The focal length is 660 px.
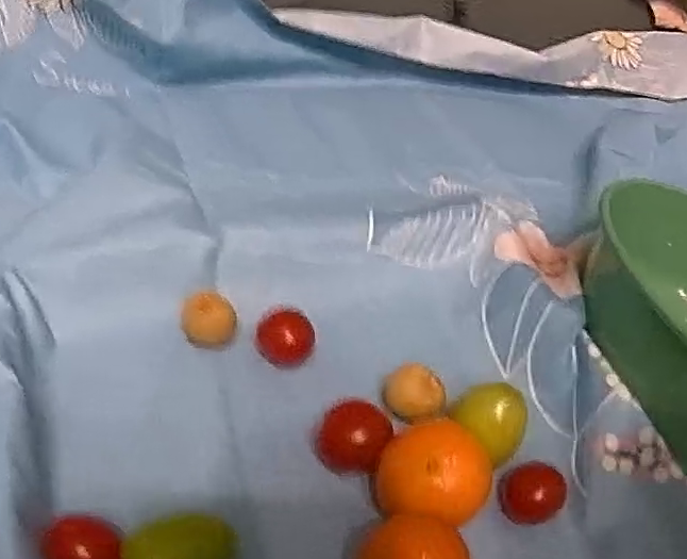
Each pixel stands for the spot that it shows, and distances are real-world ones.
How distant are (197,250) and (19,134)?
0.626ft

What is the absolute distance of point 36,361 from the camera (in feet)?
0.818

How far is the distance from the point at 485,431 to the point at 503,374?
0.052m

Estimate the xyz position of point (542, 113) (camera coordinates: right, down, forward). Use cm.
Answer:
(16.7, -14.3, 51.5)

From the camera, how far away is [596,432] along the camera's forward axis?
0.286 meters

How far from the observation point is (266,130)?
16.96 inches

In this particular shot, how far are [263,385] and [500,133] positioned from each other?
0.964ft

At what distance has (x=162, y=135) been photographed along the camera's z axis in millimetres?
377

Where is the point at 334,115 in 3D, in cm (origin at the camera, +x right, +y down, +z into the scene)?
(-0.3, -11.8, 46.1)

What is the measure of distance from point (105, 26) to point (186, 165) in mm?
255

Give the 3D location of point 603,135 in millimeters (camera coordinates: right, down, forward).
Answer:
(219, -129, 511)

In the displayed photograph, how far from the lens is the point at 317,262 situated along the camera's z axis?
13.57 inches

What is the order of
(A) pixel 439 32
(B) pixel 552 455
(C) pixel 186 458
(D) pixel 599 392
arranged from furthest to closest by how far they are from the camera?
(A) pixel 439 32 → (D) pixel 599 392 → (B) pixel 552 455 → (C) pixel 186 458

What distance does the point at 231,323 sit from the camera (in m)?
0.296

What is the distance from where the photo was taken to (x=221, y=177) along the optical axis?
0.344 m

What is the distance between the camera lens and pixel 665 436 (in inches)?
11.39

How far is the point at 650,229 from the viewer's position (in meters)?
0.393

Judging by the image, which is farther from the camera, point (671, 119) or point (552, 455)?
point (671, 119)

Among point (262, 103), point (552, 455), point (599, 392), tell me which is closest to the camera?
point (552, 455)

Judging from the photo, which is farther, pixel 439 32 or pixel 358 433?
pixel 439 32

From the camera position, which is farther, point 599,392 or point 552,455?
point 599,392

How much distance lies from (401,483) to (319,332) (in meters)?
0.094

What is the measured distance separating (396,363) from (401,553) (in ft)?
0.344
